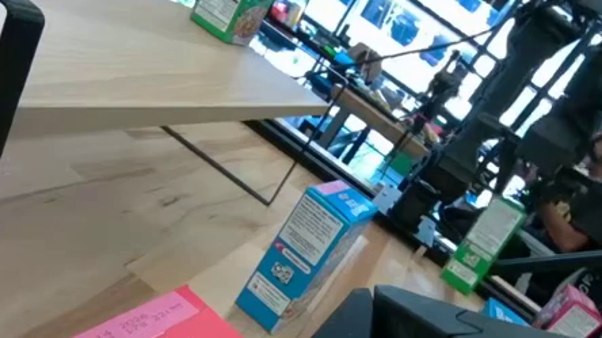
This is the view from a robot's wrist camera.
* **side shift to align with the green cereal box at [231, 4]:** 10.7cm left
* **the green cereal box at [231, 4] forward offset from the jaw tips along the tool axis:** 37.4cm
